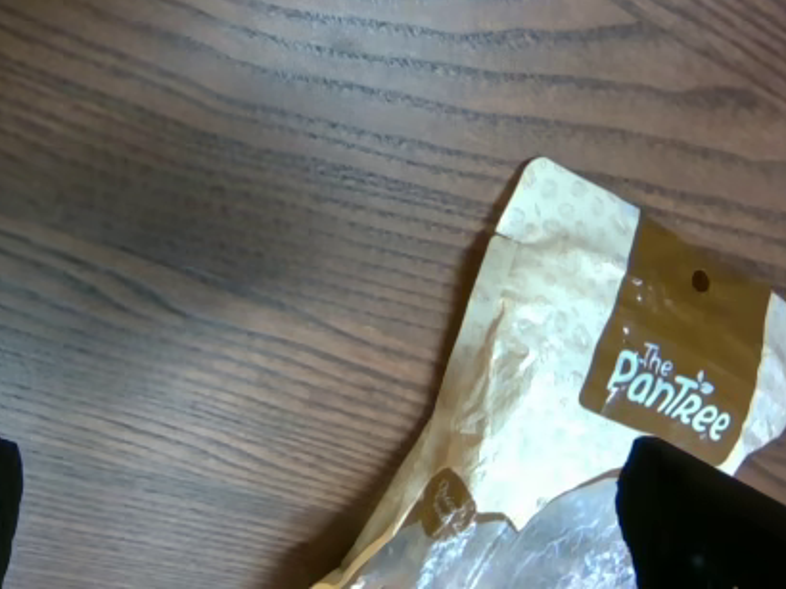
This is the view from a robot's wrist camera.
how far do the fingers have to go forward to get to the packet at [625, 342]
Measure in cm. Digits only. 9.1
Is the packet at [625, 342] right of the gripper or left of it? right
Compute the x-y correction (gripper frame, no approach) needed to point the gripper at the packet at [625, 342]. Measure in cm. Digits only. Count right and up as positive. (10.0, -4.1)
